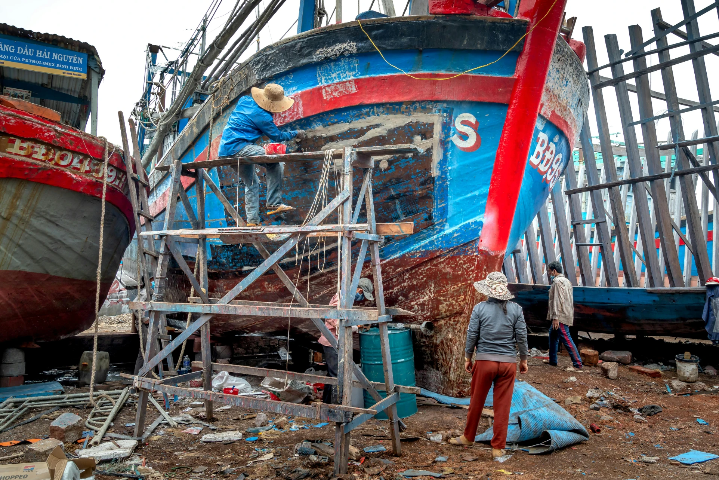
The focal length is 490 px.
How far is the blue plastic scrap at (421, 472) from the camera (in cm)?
331.2
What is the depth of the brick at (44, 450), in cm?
336.5
